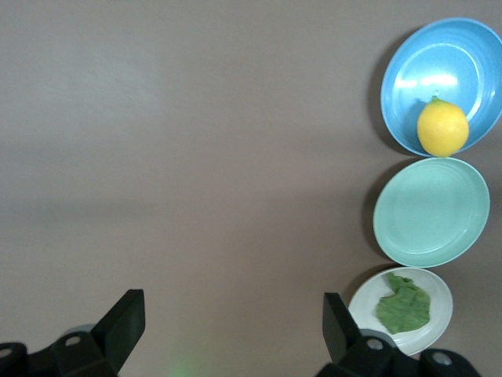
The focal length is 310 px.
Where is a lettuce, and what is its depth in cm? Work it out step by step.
Location: (404, 308)
Opposite edges: (380, 299), (429, 316)
Apparent size = √((429 - 380)² + (316 - 299)²) = 52 px
Physical size ≈ 10.2 cm
Depth = focal length × physical size / apparent size = 310 × 10.2 / 52 = 60.8 cm
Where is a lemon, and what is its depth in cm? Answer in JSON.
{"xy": [442, 128], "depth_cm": 42.9}
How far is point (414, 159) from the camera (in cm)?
50.1
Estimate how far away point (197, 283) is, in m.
0.550
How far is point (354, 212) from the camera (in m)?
0.523
